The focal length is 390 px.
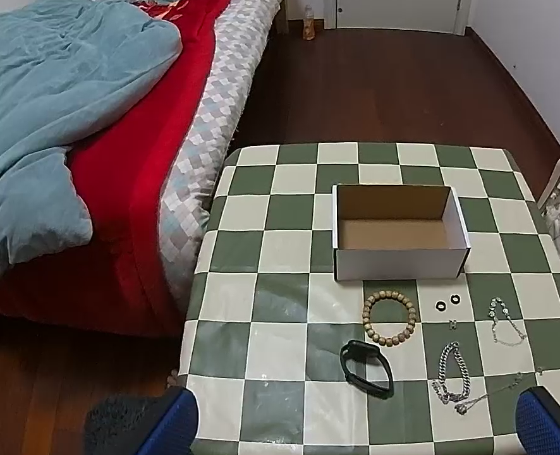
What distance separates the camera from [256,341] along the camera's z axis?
0.477 meters

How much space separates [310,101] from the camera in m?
1.656

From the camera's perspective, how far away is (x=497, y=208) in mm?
575

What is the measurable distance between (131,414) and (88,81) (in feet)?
2.389

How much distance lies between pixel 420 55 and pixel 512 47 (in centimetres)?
52.8

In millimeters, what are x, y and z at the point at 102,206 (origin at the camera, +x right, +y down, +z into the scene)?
(-307, -43, 620)

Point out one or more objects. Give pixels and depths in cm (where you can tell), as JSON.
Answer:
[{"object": "green checked cloth", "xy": [282, 352], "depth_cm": 46.2}, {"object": "black band", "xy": [368, 370]}, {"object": "thin silver bracelet", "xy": [504, 324]}, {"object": "chunky silver chain", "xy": [453, 371]}, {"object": "bed", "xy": [55, 144], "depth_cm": 65.6}, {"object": "wooden bead bracelet", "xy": [391, 319]}]

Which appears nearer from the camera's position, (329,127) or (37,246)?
(37,246)

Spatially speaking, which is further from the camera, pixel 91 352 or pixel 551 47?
pixel 551 47

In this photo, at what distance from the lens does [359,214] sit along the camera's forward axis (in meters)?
0.588

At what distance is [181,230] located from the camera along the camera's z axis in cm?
63.3

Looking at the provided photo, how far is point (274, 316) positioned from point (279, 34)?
7.309 ft

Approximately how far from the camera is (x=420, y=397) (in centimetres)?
39.8

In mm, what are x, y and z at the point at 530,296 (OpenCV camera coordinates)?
(353, 91, 461)

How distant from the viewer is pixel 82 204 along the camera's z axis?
599 mm

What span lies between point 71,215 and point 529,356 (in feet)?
2.337

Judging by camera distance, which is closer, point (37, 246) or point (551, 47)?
point (37, 246)

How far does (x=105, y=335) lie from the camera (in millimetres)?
996
